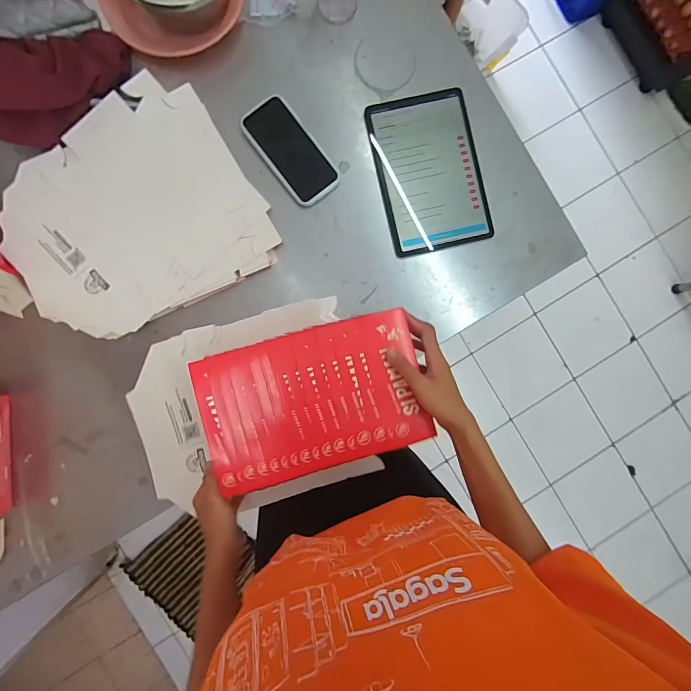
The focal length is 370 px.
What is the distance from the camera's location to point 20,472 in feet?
1.882

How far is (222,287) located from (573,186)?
1.611 m

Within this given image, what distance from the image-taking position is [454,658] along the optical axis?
0.702ft

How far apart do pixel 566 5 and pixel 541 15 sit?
0.279 feet

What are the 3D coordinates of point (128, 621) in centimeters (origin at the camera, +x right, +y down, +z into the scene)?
(-88.7, 112.9, 149.7)

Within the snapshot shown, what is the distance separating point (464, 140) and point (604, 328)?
1.246 meters

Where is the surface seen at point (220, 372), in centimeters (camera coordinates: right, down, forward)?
(-15.7, 3.4, 46.2)

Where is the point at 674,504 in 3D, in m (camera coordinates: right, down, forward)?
(1.267, 0.611, 1.411)

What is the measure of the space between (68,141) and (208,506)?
0.571 meters

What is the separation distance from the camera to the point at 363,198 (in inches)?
23.28

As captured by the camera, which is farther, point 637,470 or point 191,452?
point 637,470

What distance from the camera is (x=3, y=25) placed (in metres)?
0.546

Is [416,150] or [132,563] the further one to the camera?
[132,563]

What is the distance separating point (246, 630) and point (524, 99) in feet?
6.317

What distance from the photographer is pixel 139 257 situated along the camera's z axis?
56.1 centimetres

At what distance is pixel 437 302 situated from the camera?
60.1cm

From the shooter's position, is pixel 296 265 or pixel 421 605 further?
pixel 296 265

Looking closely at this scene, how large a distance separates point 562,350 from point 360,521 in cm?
150.2

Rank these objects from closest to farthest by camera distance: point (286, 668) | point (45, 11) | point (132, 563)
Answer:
point (286, 668) → point (45, 11) → point (132, 563)

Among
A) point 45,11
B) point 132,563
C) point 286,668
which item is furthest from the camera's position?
point 132,563

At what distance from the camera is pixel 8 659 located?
0.877 m

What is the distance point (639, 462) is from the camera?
4.791 ft

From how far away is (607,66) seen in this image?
1418 mm
